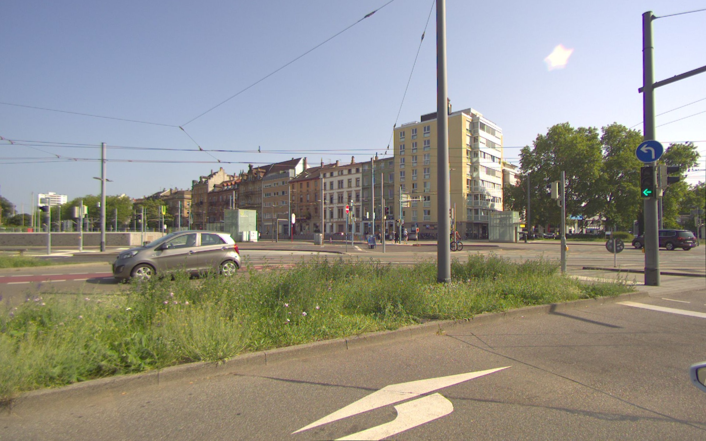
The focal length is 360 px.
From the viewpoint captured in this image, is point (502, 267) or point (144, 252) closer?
point (502, 267)

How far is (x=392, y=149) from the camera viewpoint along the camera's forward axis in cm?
7771

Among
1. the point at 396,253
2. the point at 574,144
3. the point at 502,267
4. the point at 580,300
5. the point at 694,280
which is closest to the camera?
the point at 580,300

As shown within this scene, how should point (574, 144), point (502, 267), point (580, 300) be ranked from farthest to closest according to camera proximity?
point (574, 144), point (502, 267), point (580, 300)

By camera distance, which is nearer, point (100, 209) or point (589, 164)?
point (100, 209)

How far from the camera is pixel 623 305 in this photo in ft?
23.6

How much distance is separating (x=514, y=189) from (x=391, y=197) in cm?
2443

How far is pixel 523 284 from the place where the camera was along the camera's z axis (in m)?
7.52

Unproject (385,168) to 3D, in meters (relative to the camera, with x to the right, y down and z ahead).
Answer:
(6.54, -11.36, 79.02)

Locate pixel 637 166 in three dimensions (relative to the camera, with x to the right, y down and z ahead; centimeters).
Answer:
(4619, -893, 5944)

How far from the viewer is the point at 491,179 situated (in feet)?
246

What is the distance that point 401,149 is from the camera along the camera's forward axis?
76577 mm

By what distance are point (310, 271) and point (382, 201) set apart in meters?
73.3

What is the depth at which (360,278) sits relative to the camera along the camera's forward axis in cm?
654

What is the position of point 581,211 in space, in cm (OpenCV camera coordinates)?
(4415, -224, 7072)

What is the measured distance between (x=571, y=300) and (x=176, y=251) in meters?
10.2

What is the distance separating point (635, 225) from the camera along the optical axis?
69.8 m

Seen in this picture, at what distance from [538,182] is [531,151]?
29.8ft

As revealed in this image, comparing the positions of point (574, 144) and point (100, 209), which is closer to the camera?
point (100, 209)

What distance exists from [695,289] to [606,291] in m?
3.45

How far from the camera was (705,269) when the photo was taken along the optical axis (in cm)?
1209

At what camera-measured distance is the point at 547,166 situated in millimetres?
64495

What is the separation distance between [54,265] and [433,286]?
47.7 ft
